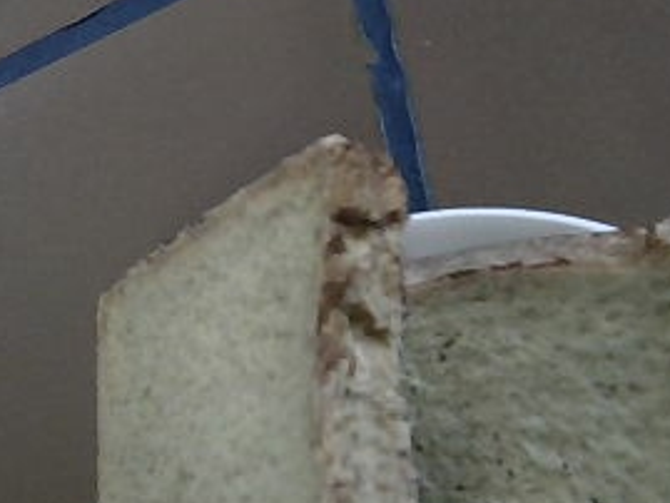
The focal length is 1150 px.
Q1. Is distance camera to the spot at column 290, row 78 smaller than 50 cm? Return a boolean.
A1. True

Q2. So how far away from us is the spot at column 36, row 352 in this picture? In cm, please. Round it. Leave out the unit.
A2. 35

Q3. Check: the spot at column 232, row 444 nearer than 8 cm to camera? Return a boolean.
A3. False

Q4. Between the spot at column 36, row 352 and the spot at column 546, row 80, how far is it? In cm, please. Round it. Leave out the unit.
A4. 18

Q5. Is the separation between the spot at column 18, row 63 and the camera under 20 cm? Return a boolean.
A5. False

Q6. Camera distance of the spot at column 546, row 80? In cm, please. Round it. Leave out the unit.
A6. 28

